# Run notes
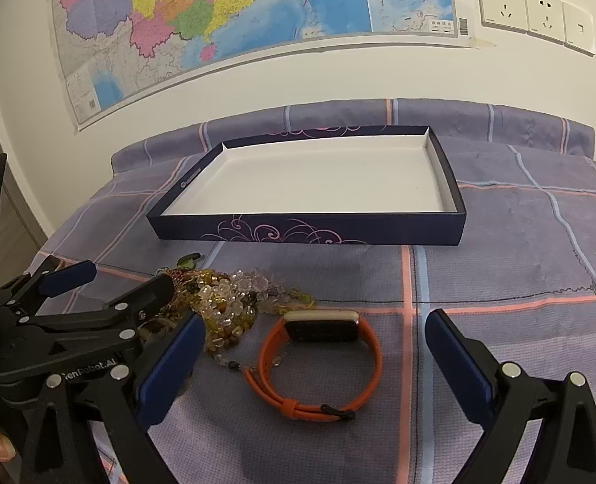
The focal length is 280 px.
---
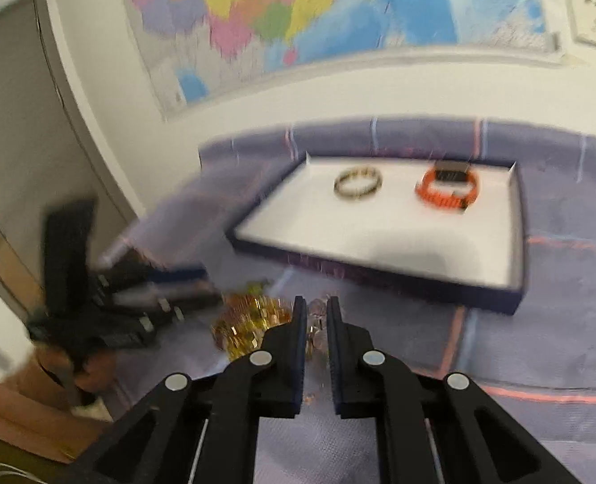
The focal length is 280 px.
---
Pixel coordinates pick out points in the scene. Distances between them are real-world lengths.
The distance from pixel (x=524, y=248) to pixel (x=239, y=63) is 0.558 m.
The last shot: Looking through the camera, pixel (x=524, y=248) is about 0.157 m away.
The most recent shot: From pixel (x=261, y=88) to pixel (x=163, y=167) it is 0.645 m.
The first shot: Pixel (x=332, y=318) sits 0.144 m from the camera.
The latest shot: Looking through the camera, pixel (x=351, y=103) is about 0.411 m away.
